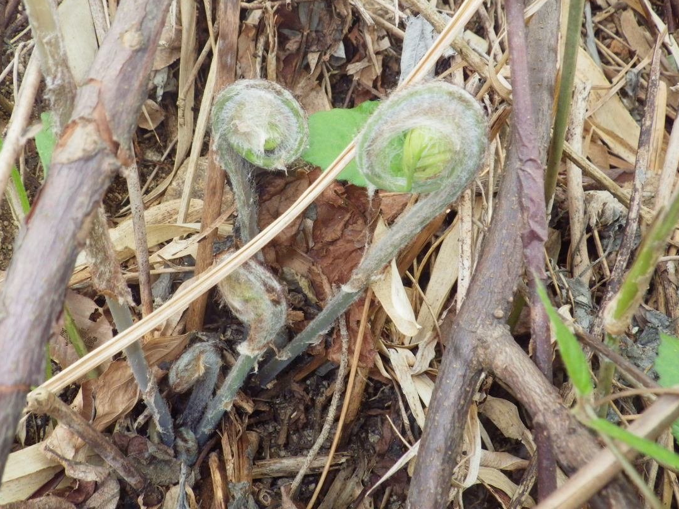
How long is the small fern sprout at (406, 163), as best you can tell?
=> 12.4 centimeters
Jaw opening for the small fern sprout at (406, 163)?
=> 3.6 centimeters
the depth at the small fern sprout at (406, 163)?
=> 25.7 centimeters
